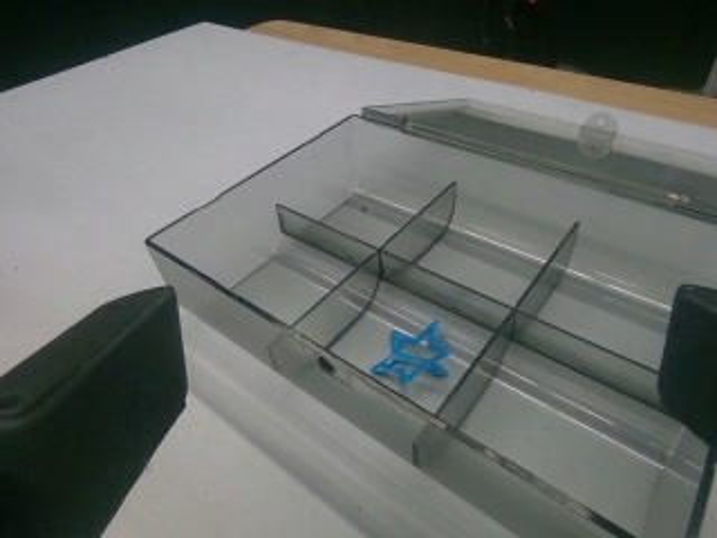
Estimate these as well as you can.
The depth at point column 5, row 319 is 22.2 cm.
Judging by eye, point column 332, row 478 is 15.6 cm from the camera.
Comparing how far point column 207, row 167 and point column 225, row 265 are from the camera, the nearer is point column 225, row 265.
The camera is separated from point column 449, row 514 by 14.4 cm.
In camera coordinates, point column 187, row 128 has a depth of 36.0 cm.
The distance between the camera and point column 574, row 59 comes out to 178.9 cm.
The estimated distance from point column 187, row 128 to point column 449, row 514 is 31.8 cm.
Going straight from point column 332, row 478 to point column 574, row 59 covers 201.1 cm.
